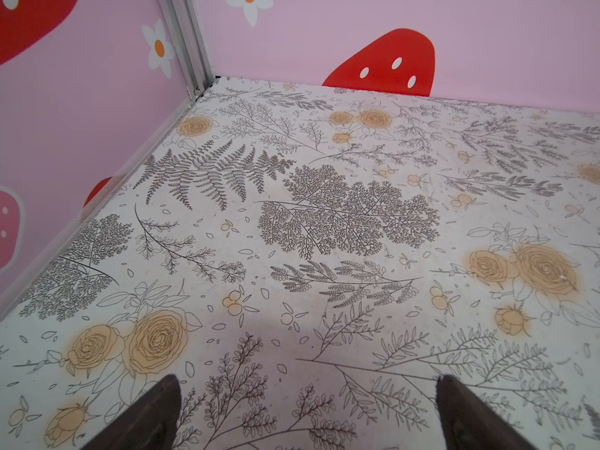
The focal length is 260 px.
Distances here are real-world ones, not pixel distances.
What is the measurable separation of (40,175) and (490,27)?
0.509 metres

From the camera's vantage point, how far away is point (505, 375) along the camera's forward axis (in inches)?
5.77

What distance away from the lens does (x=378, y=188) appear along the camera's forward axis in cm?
24.8

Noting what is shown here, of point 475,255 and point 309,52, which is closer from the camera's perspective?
point 475,255

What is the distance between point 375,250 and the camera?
20.6 centimetres

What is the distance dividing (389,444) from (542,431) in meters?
0.083

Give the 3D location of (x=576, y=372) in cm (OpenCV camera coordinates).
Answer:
(16.6, 8.2, 14.5)

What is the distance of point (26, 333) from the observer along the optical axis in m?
0.181

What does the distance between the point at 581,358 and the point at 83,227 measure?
384mm

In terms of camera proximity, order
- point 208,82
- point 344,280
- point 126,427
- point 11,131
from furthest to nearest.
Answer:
1. point 208,82
2. point 11,131
3. point 344,280
4. point 126,427

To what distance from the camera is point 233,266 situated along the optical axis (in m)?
0.204

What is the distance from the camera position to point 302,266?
0.658ft

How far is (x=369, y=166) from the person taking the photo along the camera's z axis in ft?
0.877

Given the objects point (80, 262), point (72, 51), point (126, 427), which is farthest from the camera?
point (72, 51)

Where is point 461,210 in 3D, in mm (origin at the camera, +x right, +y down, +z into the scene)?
(143, -11, 226)

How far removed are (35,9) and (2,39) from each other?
42 mm

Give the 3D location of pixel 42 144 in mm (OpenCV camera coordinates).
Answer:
(-240, -70, 259)

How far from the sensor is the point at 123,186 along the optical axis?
0.267 m

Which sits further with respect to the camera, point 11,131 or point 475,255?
point 11,131

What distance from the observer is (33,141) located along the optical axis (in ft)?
0.831

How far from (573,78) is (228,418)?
504mm

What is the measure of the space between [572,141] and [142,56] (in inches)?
20.42
